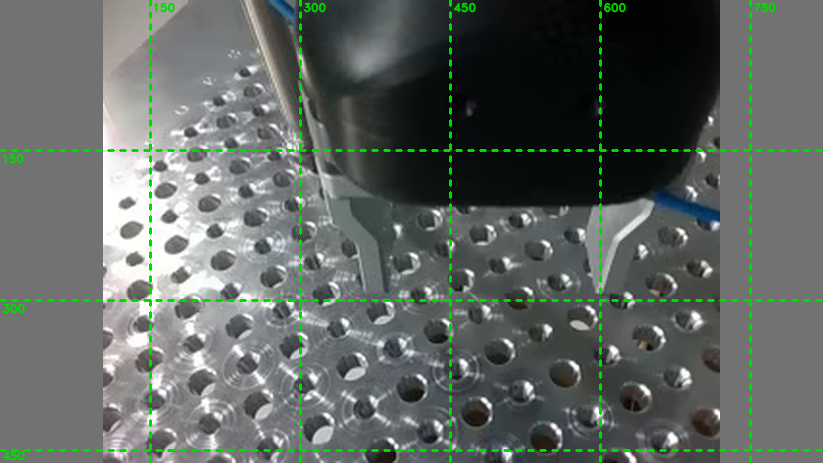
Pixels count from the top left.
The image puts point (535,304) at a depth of 7 inches.
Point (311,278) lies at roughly 8 inches from the camera.
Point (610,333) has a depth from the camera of 7 inches.
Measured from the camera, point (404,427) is 6 inches away.
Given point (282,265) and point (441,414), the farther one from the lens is point (282,265).
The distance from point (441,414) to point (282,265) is 3 inches.
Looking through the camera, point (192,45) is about 11 inches away.
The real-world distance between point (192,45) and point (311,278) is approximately 6 inches.
